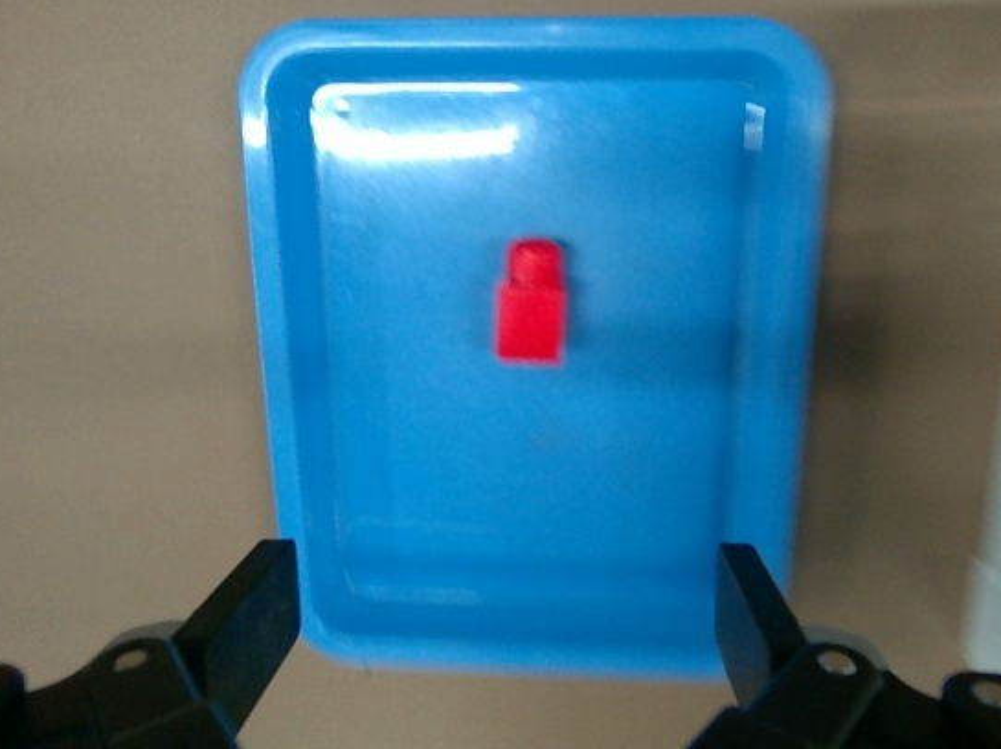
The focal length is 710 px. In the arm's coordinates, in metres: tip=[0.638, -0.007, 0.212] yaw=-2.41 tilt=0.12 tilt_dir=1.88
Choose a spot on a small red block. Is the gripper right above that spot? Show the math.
Small red block: at (531, 303)
Where the gripper would land: (551, 355)
Error right in the picture ≈ -0.007 m
Error up in the picture ≈ 0.034 m
Picture right, in the arm's axes = (cos(yaw), sin(yaw)) = (cos(-2.41), sin(-2.41)) = (-0.744, -0.668)
Picture up, in the arm's axes = (-sin(yaw), cos(yaw)) = (0.668, -0.744)
Move = error right × picture right + error up × picture up = -0.007 × (-0.744, -0.668) + 0.034 × (0.668, -0.744) = (0.028, -0.021) m
Goal = tip + move = (0.638, -0.007) + (0.028, -0.021) = (0.666, -0.028) m
Distance to move = √(0.028² + (-0.021)²) = 0.035 m
Lined up (within 0.02 m)? 0.035 ≥ 0.02, so no
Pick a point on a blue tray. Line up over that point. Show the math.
Blue tray: at (401, 456)
Where the gripper would land: (551, 355)
Error right in the picture ≈ -0.084 m
Error up in the picture ≈ -0.056 m
Picture right, in the arm's axes = (cos(yaw), sin(yaw)) = (cos(-2.41), sin(-2.41)) = (-0.744, -0.668)
Picture up, in the arm's axes = (-sin(yaw), cos(yaw)) = (0.668, -0.744)
Move = error right × picture right + error up × picture up = -0.084 × (-0.744, -0.668) + (-0.056) × (0.668, -0.744) = (0.025, 0.098) m
Goal = tip + move = (0.638, -0.007) + (0.025, 0.098) = (0.663, 0.091) m
Distance to move = √(0.025² + 0.098²) = 0.101 m
Lined up before moving (within 0.02 m)? 0.101 ≥ 0.02, so no
